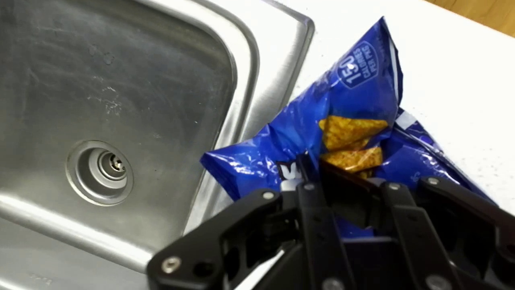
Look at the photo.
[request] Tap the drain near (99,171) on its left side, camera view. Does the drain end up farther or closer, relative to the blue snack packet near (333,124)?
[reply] closer
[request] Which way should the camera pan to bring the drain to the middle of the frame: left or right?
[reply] left
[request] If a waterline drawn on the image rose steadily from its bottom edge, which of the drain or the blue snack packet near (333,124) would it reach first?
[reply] the drain
